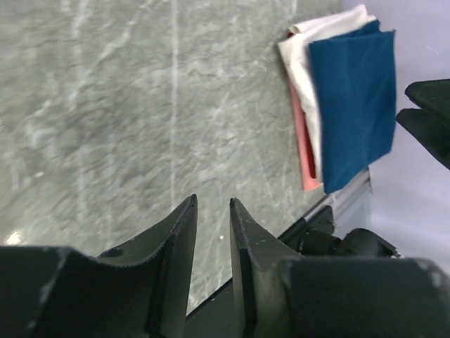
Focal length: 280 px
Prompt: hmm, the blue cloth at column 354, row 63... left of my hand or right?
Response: right

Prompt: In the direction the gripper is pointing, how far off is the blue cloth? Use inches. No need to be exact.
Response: 12

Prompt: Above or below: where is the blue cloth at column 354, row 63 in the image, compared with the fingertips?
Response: above

